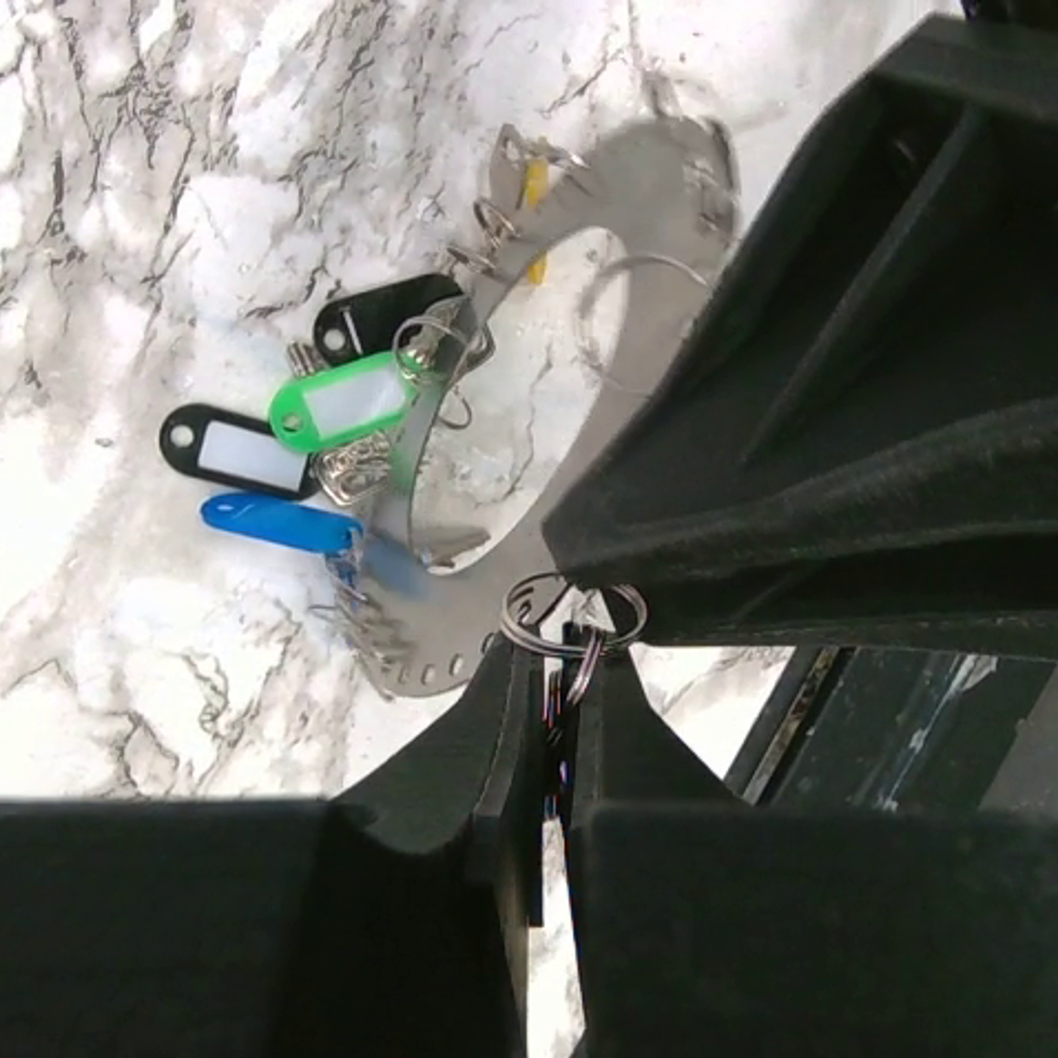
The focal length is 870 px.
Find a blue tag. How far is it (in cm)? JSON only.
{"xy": [279, 521], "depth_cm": 26.8}
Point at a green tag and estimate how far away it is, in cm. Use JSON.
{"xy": [346, 406], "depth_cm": 25.9}
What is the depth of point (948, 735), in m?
0.421
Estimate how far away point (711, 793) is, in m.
0.081
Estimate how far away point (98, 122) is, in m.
0.229
